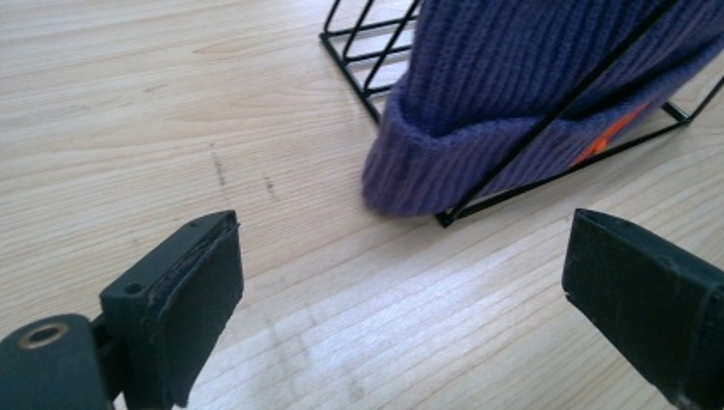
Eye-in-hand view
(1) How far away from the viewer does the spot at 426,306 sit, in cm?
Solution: approx. 16 centimetres
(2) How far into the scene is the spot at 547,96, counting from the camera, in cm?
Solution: approx. 14 centimetres
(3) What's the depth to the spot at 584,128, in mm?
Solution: approx. 159 millimetres
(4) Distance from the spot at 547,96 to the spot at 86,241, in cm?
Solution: approx. 20 centimetres
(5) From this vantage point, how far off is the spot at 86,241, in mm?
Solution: approx. 162 millimetres
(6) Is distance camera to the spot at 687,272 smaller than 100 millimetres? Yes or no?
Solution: yes
